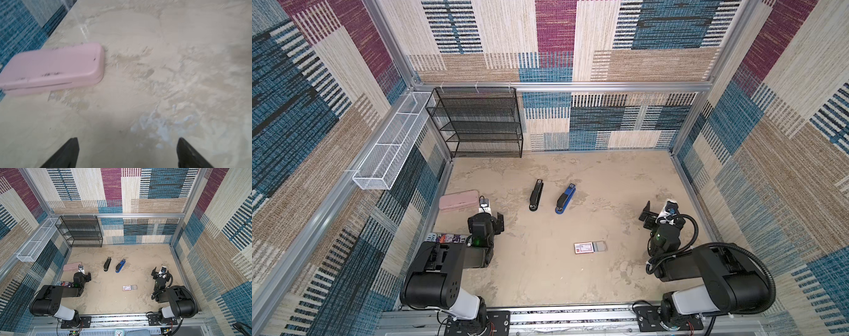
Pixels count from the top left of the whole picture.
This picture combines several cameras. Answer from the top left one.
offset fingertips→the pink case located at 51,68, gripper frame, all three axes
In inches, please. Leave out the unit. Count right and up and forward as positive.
(-4.2, +0.8, +4.0)
